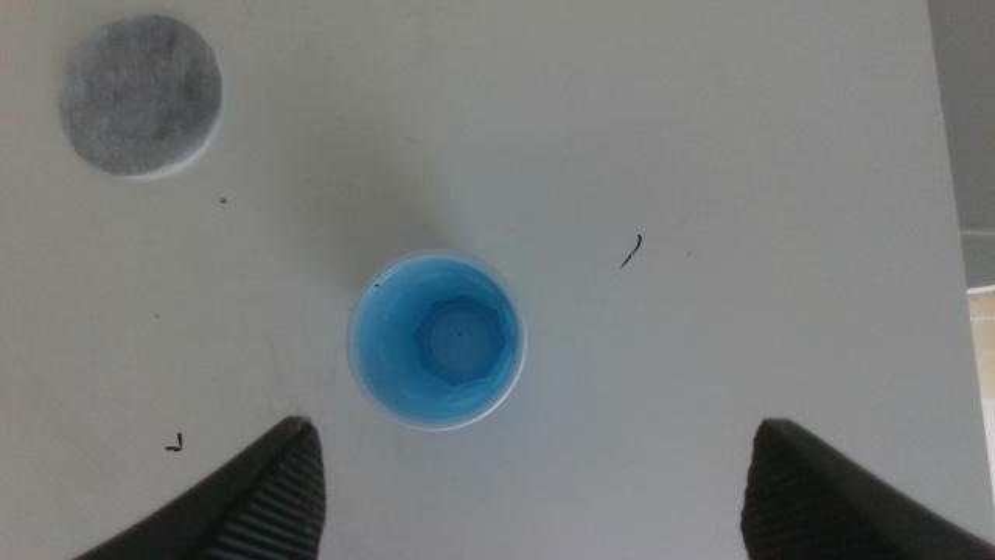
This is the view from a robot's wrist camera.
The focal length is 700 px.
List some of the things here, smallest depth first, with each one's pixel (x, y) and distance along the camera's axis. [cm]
blue plastic cup: [437, 341], 35.4 cm
gray round pad: [140, 95], 37.5 cm

